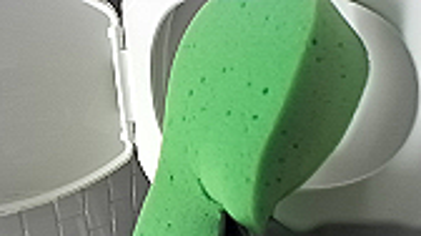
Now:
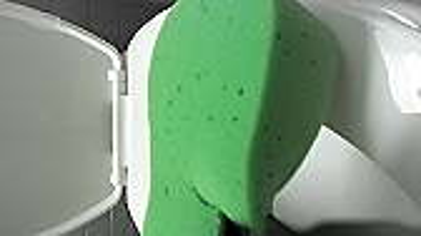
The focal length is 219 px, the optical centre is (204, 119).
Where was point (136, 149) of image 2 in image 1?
[140, 100]
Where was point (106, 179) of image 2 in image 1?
[116, 137]
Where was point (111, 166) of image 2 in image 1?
[120, 124]
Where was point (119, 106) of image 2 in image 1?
[120, 61]
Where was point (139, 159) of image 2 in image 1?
[143, 110]
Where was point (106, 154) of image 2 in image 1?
[112, 109]
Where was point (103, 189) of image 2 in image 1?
[115, 146]
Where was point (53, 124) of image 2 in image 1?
[62, 82]
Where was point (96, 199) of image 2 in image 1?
[110, 155]
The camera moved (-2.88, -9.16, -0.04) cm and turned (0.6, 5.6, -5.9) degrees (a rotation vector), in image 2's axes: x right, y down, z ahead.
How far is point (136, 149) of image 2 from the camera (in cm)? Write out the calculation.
Same point in image 1: (140, 100)
Lens distortion: small
With the camera's turn undone = (140, 100) rotated by (-0.6, -5.6, 5.9) degrees = (118, 94)
Shift in y = 94 - 149 = -55 px
Pixels from centre = 94 - 119 = -25 px
Depth = (focal length * move down - pixels from centre * move ahead) / shift = (219 * (-9.16) - (-25) * (-0.04)) / (-55) = (-2006.04 - 1) / (-55) = -2007.04 / (-55) = 36.5 cm
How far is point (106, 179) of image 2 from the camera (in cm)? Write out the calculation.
Same point in image 1: (116, 137)
Lens distortion: small
With the camera's turn undone = (116, 137) rotated by (-0.6, -5.6, 5.9) degrees = (88, 129)
Shift in y = 129 - 179 = -50 px
Pixels from centre = 129 - 119 = 10 px
Depth = (focal length * move down - pixels from centre * move ahead) / shift = (219 * (-9.16) - 10 * (-0.04)) / (-50) = (-2006.04 - (-0.4)) / (-50) = -2005.64 / (-50) = 40.1 cm
